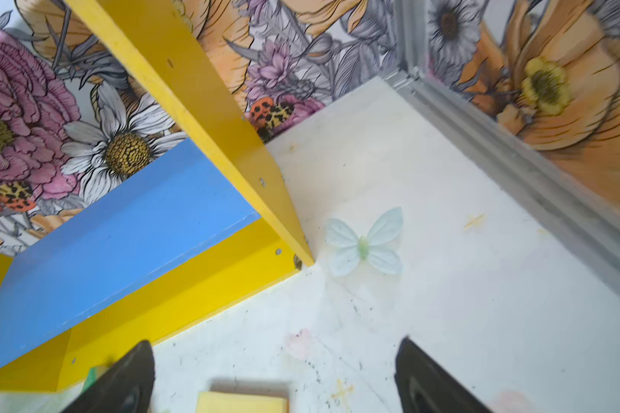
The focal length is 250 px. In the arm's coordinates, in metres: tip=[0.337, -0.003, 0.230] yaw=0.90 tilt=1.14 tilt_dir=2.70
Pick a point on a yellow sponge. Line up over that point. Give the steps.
Yellow sponge: at (221, 407)
Spot straight below the gripper: (371, 383)
Gap right in the picture: about -0.171 m
Gap up in the picture: about -0.017 m
Picture right, in the arm's axes = (cos(yaw), sin(yaw)) = (cos(0.90), sin(0.90)) = (0.622, 0.783)
Picture up, in the arm's axes = (-sin(yaw), cos(yaw)) = (-0.783, 0.622)
Move = gap right * picture right + gap up * picture up = -0.171 * (0.622, 0.783) + (-0.017) * (-0.783, 0.622) = (-0.093, -0.144) m
Target = tip + move = (0.337, -0.003) + (-0.093, -0.144) = (0.244, -0.147) m
Length of the move = sqrt((-0.093)^2 + (-0.144)^2) = 0.171 m
Already lined up (within 0.02 m)? 0.171 >= 0.02, so no
